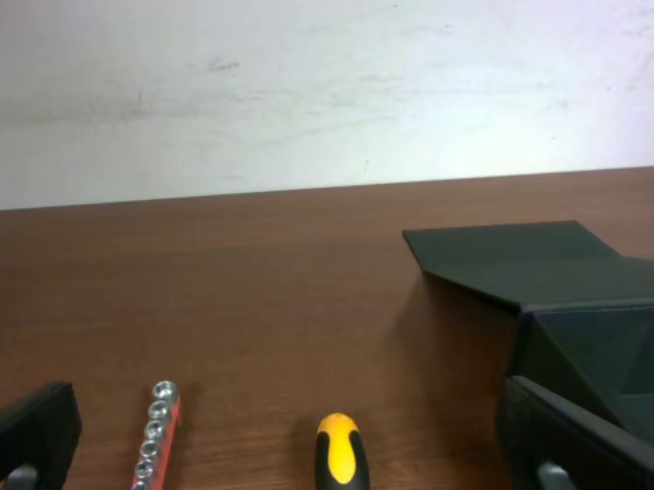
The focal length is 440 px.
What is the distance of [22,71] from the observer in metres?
0.48

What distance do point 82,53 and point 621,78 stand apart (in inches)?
26.74

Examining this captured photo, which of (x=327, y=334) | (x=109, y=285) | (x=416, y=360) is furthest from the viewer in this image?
(x=109, y=285)

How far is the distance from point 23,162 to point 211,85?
0.26 m

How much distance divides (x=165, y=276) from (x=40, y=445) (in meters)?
0.37

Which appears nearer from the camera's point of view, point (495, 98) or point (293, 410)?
point (293, 410)

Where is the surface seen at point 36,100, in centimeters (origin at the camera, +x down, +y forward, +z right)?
(-17.4, 50.0, -34.9)

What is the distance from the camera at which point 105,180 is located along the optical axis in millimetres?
558

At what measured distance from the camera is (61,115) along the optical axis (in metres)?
0.51

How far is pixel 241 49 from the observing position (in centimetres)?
51.6

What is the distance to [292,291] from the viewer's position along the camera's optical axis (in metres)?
0.41

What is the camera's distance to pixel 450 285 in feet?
1.39

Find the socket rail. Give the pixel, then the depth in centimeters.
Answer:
[156,436], 24.9 centimeters

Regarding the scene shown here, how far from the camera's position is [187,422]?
285mm

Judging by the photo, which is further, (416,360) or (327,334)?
(327,334)

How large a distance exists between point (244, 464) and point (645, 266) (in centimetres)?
36.7

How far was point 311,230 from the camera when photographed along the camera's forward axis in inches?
20.10

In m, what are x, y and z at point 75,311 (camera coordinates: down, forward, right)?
(0.060, 0.380, -0.227)
